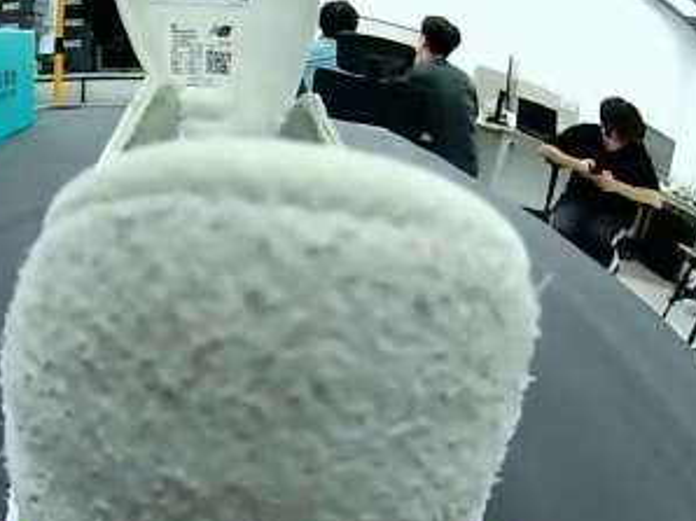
The spot at (374, 82) from the spot at (216, 323), distance?
[1] 377 cm [2] 85 cm [3] 179 cm [4] 40 cm
Answer:
3
Using depth, how far is the spot at (522, 92) from the spot at (545, 272)?
[1] 338 cm [2] 170 cm
Answer:
1
What's the depth of the spot at (374, 82) in this frame?
[1] 171 cm [2] 80 cm [3] 363 cm
Answer:
1
How much deeper does the spot at (522, 92) sit in the image than the spot at (216, 323)?
[1] 513 cm [2] 329 cm [3] 801 cm [4] 1249 cm
Answer:
2
Depth of the spot at (358, 64) minus depth of the spot at (367, 146)?
[1] 188 cm [2] 90 cm
Answer:
2
I'm trying to tell which is farther from the camera, the spot at (545, 272) or the spot at (89, 99).
[1] the spot at (545, 272) [2] the spot at (89, 99)
Answer:
2
